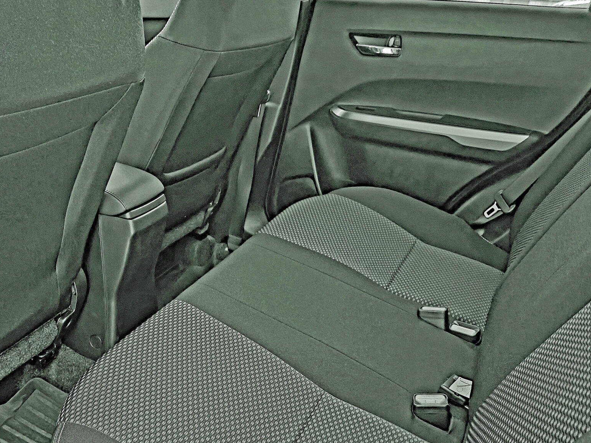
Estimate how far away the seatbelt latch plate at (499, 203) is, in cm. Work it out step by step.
Edge pixels: (503, 190), (486, 219)
Real size ~ 8.4 cm
Apparent size = sqrt((503 - 486)**2 + (219 - 190)**2) = 34 px
Focal length ~ 590 px
Depth = focal length * real size / apparent size = 590 * 8.4 / 34 = 145.8 cm
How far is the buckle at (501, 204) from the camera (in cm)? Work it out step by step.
Edge pixels: (503, 190), (486, 219)
Real size ~ 8.4 cm
Apparent size = sqrt((503 - 486)**2 + (219 - 190)**2) = 34 px
Depth = focal length * real size / apparent size = 590 * 8.4 / 34 = 145.8 cm
